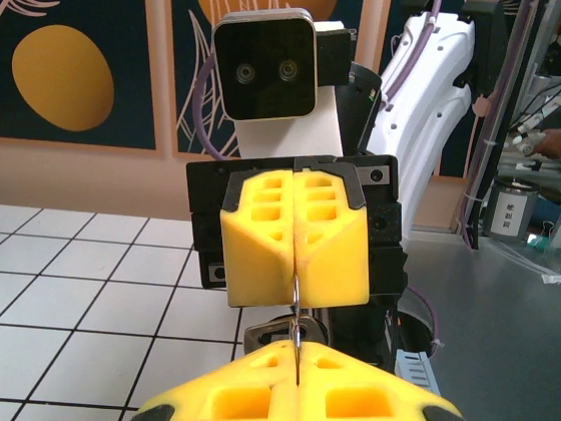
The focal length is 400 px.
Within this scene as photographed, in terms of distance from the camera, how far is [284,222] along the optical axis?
124 millimetres

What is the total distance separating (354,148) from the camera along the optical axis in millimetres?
259

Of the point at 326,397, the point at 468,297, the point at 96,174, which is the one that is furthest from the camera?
the point at 96,174

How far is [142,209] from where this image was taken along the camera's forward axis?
80.6 centimetres

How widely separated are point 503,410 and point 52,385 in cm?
49.0

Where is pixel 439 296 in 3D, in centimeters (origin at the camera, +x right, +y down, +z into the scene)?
(24.4, 13.1, 59.8)

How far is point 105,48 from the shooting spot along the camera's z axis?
68.2cm

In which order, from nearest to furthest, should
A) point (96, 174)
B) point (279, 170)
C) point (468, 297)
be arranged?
point (279, 170) → point (468, 297) → point (96, 174)

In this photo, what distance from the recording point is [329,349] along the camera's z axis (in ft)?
0.277

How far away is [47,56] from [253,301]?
29.73 inches

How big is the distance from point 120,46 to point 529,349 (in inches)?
30.58

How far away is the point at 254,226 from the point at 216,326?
0.422 meters

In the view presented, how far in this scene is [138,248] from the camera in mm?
655

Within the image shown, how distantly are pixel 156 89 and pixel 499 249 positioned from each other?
27.17 inches

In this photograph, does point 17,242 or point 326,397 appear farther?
point 17,242

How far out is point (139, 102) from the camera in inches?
28.39

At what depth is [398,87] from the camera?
0.357 metres

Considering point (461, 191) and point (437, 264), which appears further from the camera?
point (461, 191)

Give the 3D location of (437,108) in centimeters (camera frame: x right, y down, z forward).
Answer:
(16.1, -10.4, 40.3)

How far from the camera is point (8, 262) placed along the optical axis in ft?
1.959

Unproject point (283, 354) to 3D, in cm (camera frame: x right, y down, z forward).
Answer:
(0.1, 3.0, 8.3)

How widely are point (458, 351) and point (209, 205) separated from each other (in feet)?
1.471

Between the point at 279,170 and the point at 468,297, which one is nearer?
the point at 279,170
